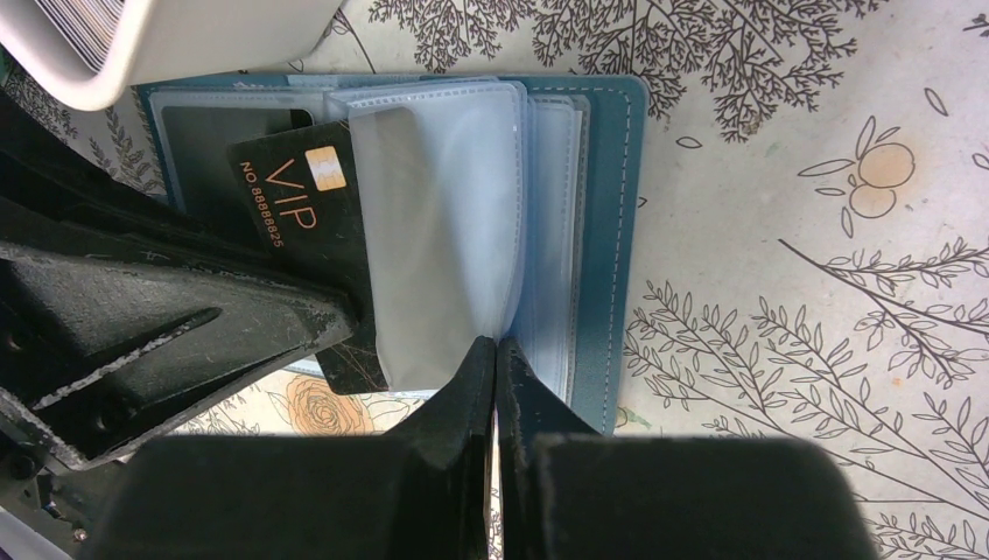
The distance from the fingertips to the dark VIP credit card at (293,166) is 0.08 m.
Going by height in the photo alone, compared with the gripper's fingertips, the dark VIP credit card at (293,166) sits higher.
